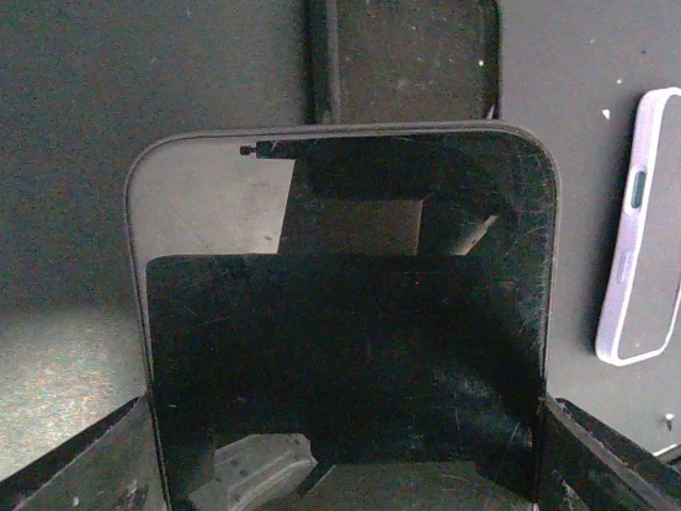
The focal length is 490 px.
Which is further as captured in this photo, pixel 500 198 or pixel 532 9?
pixel 532 9

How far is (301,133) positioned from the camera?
7.7 cm

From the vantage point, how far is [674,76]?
0.265 metres

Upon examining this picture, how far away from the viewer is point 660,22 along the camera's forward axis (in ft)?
0.810

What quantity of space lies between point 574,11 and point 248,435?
218 millimetres

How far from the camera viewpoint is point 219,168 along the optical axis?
0.078 m

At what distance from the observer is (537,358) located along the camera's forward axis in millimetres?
85

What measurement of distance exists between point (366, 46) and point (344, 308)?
4.01 inches

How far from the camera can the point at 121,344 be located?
0.130 metres

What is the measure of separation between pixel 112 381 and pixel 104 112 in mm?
70

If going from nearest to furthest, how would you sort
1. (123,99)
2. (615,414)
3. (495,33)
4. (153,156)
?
(153,156) < (123,99) < (495,33) < (615,414)

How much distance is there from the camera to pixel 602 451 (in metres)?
0.067

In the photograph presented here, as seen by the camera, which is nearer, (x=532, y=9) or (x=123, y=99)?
(x=123, y=99)

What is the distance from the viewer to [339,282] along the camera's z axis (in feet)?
0.267

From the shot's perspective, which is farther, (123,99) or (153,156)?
(123,99)

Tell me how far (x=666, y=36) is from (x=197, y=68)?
0.255 meters

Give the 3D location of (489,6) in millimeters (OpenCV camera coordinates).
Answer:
(55, -91, 176)

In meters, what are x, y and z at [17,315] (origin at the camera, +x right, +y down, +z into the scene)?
(-0.077, 0.014, 0.115)

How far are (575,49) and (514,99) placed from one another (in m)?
0.047

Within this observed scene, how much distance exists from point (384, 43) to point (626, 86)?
0.512 feet

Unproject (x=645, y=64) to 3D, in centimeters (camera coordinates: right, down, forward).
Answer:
(15.8, -9.9, 24.7)

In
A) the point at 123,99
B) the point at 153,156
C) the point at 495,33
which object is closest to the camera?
the point at 153,156

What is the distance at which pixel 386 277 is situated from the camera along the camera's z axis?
0.081m
